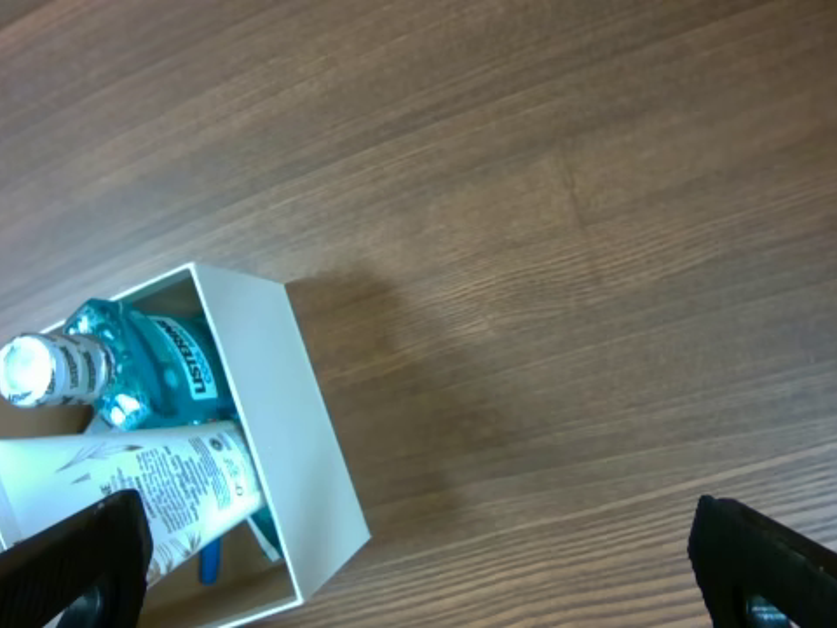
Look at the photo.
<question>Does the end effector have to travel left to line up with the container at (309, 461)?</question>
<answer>Yep.</answer>
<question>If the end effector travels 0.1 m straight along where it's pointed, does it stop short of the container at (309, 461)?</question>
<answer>Yep.</answer>
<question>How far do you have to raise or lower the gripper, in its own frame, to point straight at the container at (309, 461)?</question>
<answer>Down 0.147 m.</answer>
